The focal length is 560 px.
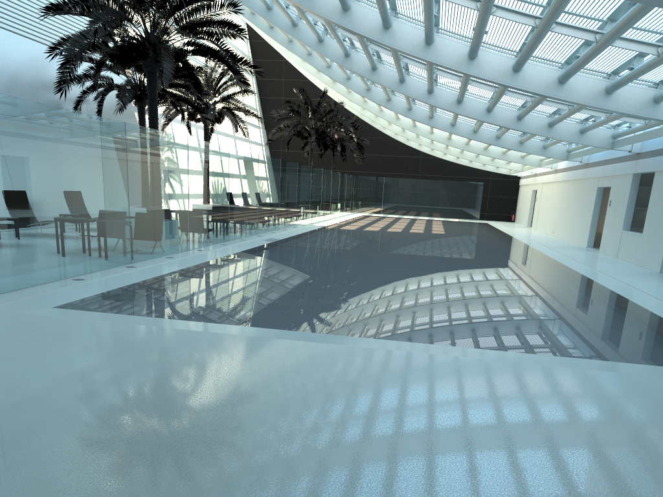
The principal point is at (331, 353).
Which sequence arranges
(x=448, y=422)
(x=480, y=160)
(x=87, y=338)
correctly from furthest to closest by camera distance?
(x=480, y=160) > (x=87, y=338) > (x=448, y=422)

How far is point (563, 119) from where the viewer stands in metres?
15.6

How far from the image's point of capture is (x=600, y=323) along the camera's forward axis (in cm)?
845

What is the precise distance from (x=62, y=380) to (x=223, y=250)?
1040 cm

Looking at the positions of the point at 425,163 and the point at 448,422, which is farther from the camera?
the point at 425,163

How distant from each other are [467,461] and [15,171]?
7550mm

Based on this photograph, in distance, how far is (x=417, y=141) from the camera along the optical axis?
35041 millimetres

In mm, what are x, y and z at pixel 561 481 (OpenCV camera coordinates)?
(1434, 796, 3517)

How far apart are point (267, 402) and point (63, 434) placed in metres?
1.49

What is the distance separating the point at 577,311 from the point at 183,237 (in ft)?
29.5

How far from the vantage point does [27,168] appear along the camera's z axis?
8.16 m

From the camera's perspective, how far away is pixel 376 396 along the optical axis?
15.7 ft

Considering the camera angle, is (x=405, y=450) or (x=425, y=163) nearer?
(x=405, y=450)

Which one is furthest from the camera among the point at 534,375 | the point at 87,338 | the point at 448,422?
the point at 87,338

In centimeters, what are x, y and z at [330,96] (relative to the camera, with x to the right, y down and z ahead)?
(-7, -1865, 4088)

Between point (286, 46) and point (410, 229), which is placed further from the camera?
point (410, 229)

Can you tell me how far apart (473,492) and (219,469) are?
5.00 ft

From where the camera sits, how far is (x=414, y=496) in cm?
325

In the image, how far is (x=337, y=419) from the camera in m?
4.26

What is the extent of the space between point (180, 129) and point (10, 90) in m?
11.9

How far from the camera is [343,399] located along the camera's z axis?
4.67 meters

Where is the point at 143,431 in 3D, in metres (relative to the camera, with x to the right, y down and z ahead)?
(-1.29, 0.54, 3.87)

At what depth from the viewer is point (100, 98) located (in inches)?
709
